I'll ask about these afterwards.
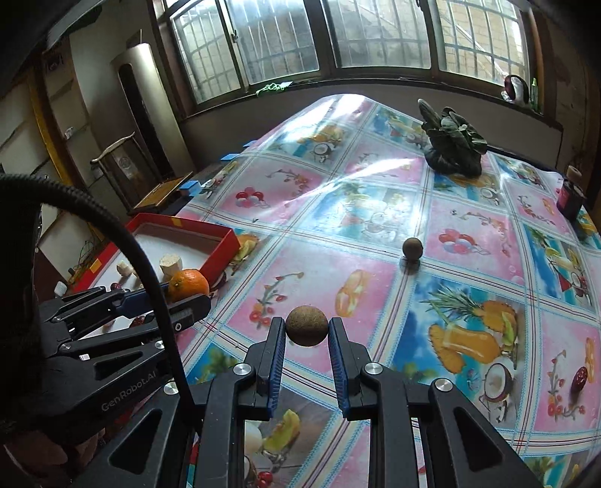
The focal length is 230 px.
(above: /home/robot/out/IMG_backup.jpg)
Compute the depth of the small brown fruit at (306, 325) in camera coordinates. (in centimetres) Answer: roughly 11.4 centimetres
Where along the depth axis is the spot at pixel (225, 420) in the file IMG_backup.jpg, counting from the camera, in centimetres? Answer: roughly 5.4 centimetres
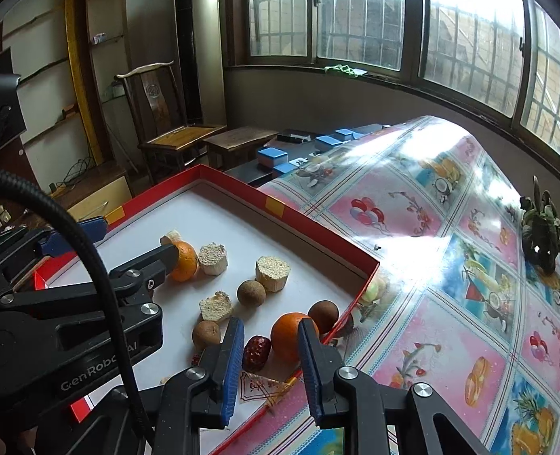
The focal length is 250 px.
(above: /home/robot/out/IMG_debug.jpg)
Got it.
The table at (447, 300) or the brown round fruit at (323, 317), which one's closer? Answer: the brown round fruit
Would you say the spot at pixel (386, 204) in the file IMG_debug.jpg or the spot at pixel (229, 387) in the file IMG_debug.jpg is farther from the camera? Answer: the spot at pixel (386, 204) in the file IMG_debug.jpg
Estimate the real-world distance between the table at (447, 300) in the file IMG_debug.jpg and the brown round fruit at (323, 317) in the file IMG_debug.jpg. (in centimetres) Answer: roughly 14.9 centimetres
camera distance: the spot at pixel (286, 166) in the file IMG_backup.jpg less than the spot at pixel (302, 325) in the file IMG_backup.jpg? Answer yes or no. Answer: no
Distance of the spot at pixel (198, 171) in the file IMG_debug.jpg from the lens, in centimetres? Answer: roughly 32.5 centimetres
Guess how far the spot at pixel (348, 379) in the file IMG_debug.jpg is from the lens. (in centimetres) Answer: roughly 6.8 centimetres
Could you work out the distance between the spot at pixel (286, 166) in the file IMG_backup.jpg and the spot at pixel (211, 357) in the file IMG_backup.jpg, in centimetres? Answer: roughly 31.2 centimetres
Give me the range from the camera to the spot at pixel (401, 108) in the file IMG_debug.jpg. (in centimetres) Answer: roughly 107.3 centimetres
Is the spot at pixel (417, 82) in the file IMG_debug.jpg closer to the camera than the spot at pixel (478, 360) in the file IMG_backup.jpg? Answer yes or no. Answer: no
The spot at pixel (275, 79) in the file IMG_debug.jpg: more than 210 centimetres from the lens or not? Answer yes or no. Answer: no
